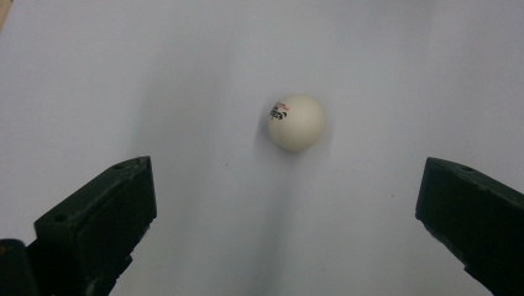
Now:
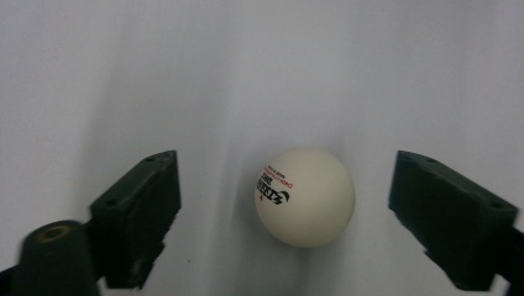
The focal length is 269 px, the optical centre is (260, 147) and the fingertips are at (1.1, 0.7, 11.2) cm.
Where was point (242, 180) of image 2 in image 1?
[262, 117]
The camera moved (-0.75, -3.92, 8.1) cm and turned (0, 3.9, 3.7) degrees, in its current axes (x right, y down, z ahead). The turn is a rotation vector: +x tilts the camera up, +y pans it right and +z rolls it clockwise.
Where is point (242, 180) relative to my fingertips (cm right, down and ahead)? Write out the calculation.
Match in image 1: (262, 117)
Lens distortion: small
With the camera's turn undone = (262, 117) rotated by (0, -3.9, -3.7) degrees = (242, 117)
Shift in y = 117 − 180 = -63 px
Pixels from centre = 117 − 147 = -30 px
Depth = (focal length × move down − pixels from centre × move ahead) / shift = (269 × (-3.92) − (-30) × 8.1) / (-63) = (-1054.48 − (-243)) / (-63) = -811.48 / (-63) = 12.9 cm
Right of the camera = (x − centre x) × depth / focal length = (242 − 260) × 12.9 / 269 = -0.9 cm
Down from the camera = (y − centre y) × depth / focal length = (180 − 147) × 12.9 / 269 = 1.6 cm
Offset = (right, down, depth) − fingertips = (-0.9, 1.6, 12.9) − (1.1, 0.7, 11.2) = (-2.0, 0.9, 1.7) cm
Between the fingers? maybe
